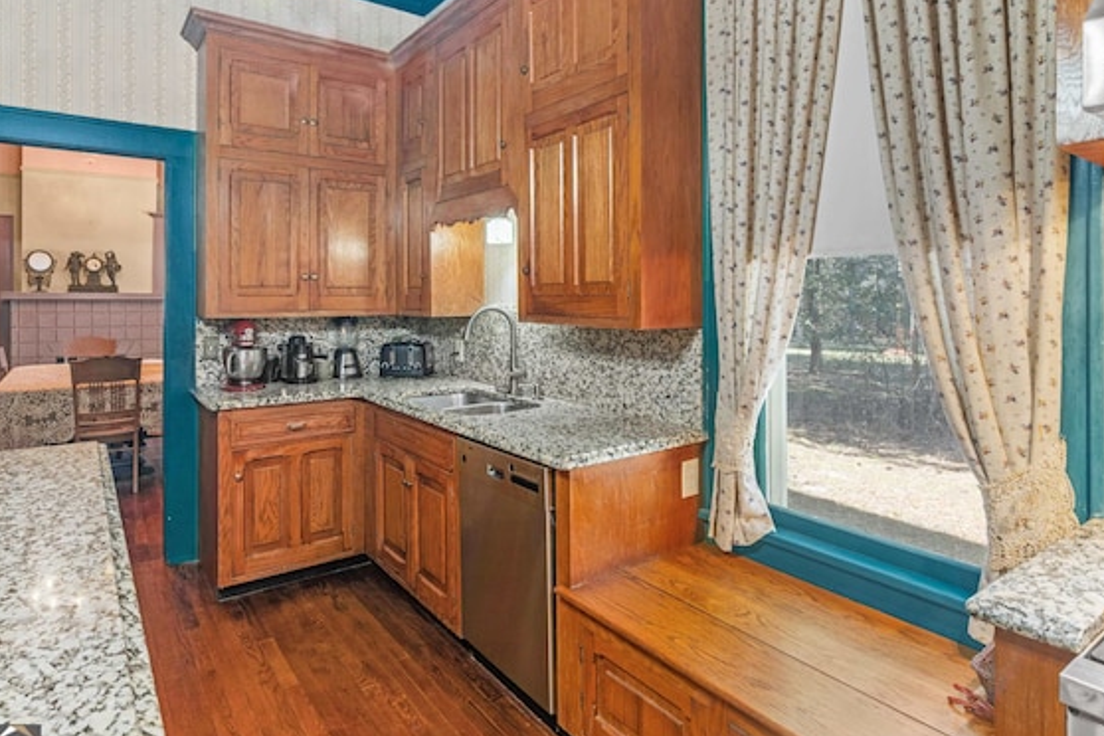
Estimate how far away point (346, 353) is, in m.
3.83
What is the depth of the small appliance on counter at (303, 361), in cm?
366.4
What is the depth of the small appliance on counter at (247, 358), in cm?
349.6
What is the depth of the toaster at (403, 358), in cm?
385.5
